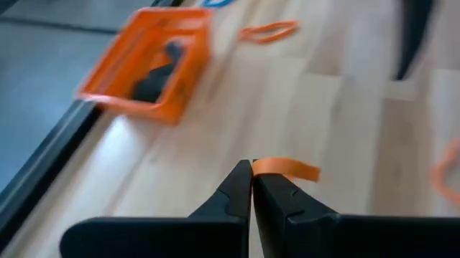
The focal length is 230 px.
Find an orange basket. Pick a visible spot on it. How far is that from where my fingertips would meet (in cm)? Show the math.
Where the fingertips would meet: pixel (253, 171), depth ≈ 11.0 cm
Orange basket: pixel (159, 26), depth ≈ 32.2 cm
Ahead = object depth − fingertip depth = 32.2 − 11.0 = 21.2 cm
Right of the fingertips ≈ -11.0 cm
Down from the fingertips ≈ -16.5 cm
Straight-line distance = √(ahead² + right² + down²) = √(21.2² + (-11.0)² + (-16.5)²) = 29.0 cm
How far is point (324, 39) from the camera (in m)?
0.294
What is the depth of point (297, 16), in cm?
32.6
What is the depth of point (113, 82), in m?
0.286
